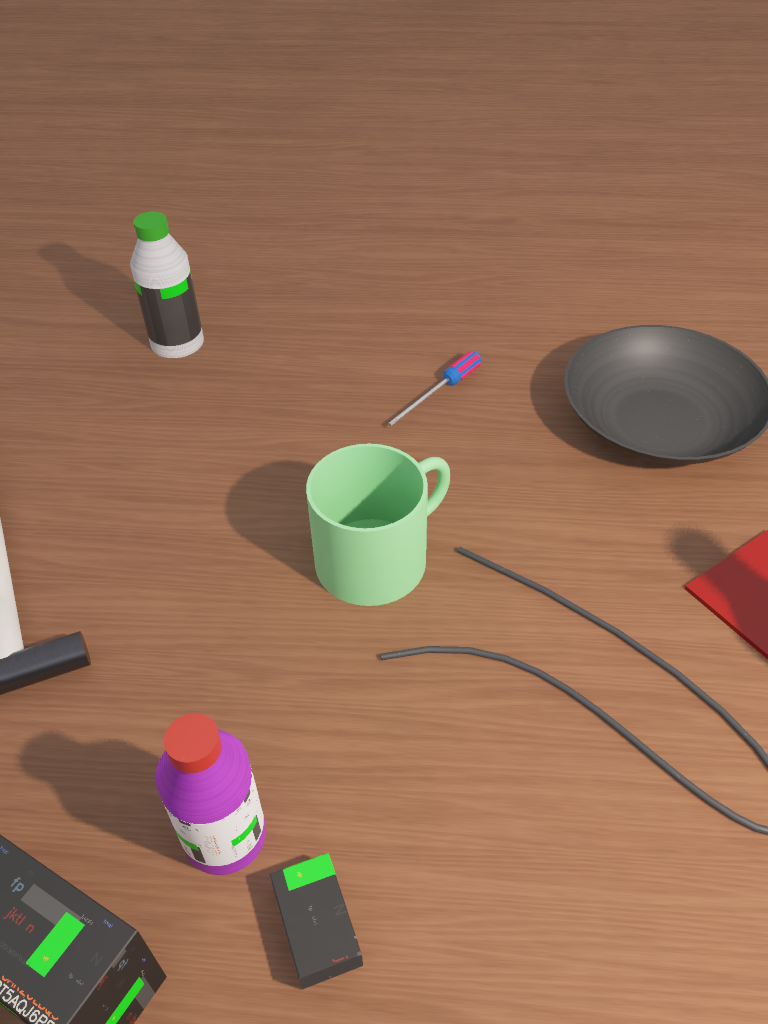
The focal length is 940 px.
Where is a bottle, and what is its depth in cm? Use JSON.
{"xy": [210, 795], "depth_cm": 52.5}
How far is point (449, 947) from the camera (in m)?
0.562
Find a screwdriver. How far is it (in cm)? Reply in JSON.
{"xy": [449, 378], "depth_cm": 89.7}
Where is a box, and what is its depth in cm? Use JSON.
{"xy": [316, 921], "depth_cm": 55.1}
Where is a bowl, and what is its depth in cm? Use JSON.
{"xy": [668, 394], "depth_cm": 88.7}
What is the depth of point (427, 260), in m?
1.053
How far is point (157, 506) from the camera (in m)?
0.808
